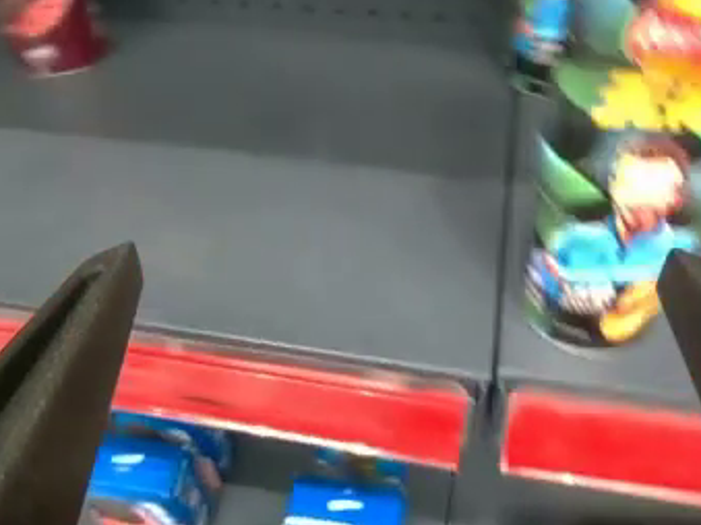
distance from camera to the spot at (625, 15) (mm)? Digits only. 213
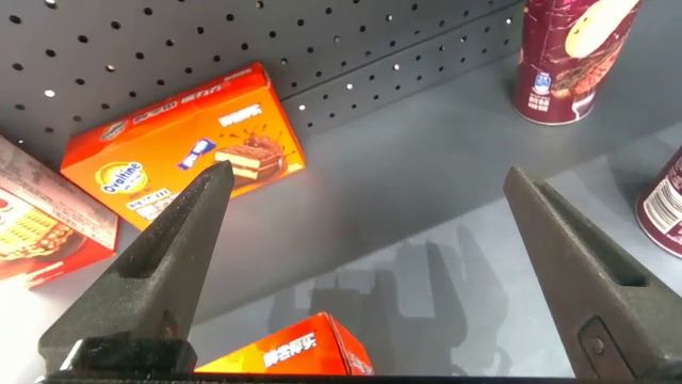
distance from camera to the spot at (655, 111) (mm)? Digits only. 300
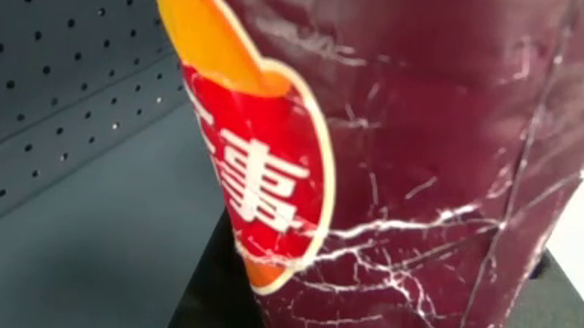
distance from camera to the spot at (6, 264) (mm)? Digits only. 323
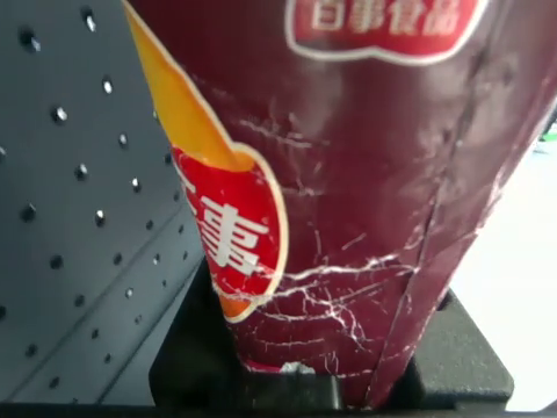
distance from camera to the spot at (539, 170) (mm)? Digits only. 383
